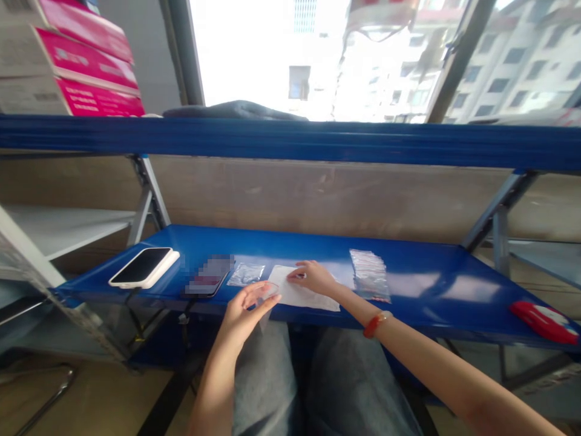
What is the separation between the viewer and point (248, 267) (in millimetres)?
516

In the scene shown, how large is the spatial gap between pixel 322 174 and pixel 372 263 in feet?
2.14

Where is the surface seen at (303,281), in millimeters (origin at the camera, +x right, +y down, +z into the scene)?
(27, 178, 408)

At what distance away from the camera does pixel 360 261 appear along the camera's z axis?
540 mm

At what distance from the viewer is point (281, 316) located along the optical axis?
1.429 ft

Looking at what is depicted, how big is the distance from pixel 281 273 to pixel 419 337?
30.9cm

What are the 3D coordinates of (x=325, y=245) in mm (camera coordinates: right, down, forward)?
(124, 129, 683)

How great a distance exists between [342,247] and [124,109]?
0.68 metres

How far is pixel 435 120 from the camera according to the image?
684 mm

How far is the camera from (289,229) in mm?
1260

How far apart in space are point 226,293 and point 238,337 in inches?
6.75

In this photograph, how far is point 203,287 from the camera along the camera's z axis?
439 mm

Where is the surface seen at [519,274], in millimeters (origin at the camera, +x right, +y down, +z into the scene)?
(1592, 527, 1385)

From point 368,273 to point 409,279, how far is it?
33.1 cm

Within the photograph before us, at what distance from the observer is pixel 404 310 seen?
717 millimetres

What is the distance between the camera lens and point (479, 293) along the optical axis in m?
0.69

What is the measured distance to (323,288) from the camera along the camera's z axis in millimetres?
383

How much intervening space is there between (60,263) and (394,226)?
2171 millimetres
